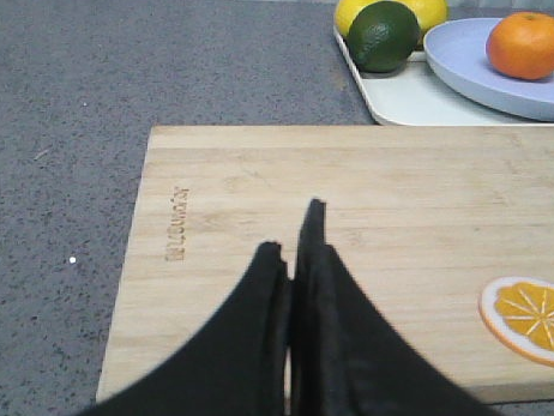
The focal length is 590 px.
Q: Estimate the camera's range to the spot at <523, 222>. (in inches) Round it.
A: About 14 in.
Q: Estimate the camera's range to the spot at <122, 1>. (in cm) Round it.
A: About 73 cm.
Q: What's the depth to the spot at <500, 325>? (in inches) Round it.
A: Close to 11 in.
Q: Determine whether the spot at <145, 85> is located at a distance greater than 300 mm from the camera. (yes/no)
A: Yes
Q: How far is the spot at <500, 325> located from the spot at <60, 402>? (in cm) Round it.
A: Straight line: 21 cm.
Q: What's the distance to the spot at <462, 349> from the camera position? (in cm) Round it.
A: 28 cm from the camera.
